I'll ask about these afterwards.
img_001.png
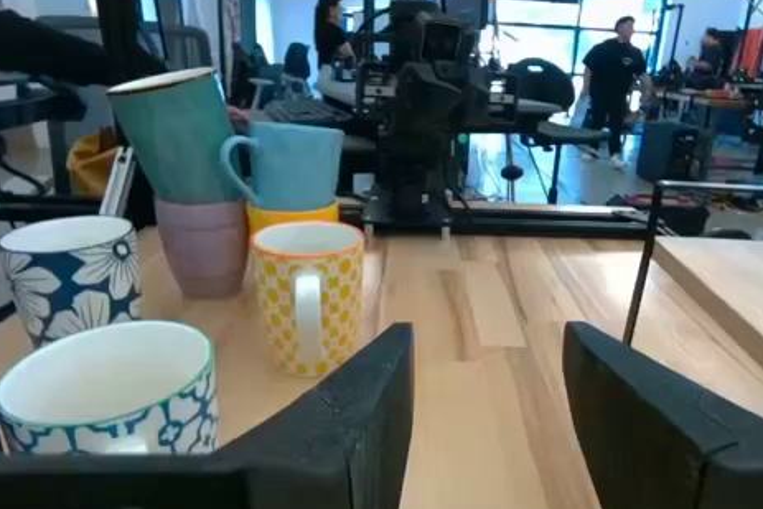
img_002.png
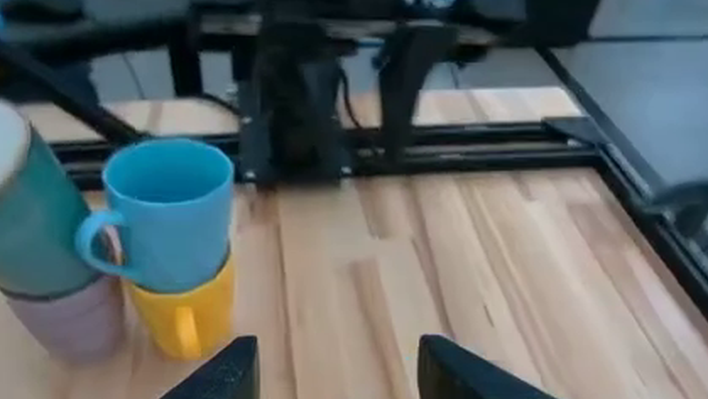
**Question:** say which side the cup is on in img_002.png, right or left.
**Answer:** Left

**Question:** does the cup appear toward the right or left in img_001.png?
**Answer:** Left

